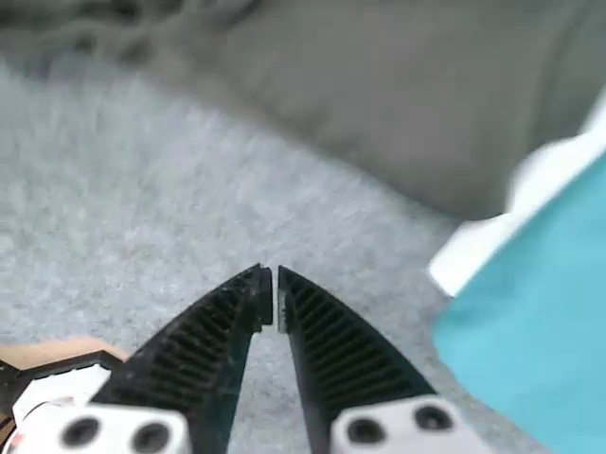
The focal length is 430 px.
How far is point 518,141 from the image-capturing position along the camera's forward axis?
0.174 meters

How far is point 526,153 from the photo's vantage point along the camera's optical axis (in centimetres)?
17.3

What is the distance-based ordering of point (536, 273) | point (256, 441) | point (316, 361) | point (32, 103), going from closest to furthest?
point (316, 361) < point (536, 273) < point (32, 103) < point (256, 441)

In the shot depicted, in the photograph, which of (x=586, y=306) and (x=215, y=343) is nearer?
(x=215, y=343)

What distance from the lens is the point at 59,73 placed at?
0.559 ft

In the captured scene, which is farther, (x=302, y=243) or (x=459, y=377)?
(x=302, y=243)

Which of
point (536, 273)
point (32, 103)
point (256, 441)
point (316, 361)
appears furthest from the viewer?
point (256, 441)

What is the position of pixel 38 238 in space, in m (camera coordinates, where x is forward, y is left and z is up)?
(0.208, 0.125, -0.008)

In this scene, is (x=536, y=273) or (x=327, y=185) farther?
(x=327, y=185)

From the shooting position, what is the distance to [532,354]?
6.49 inches

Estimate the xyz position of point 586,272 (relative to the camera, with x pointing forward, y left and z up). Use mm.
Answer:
(153, -102, -18)

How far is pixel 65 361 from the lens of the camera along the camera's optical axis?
24.8 cm

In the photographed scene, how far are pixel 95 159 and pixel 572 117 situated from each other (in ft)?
0.631

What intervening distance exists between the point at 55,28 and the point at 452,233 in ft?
0.597

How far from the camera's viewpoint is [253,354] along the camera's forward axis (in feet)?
0.771

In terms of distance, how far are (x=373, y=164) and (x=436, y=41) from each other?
5.1 cm

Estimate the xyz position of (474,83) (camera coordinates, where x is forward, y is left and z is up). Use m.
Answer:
(0.165, -0.067, 0.053)

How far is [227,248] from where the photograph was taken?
0.205 metres

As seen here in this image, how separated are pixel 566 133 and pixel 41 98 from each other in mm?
205

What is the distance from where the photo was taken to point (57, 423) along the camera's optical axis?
0.073 metres

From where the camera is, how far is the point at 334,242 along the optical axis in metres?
0.200

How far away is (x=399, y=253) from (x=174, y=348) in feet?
0.425

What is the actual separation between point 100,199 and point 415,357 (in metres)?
0.177
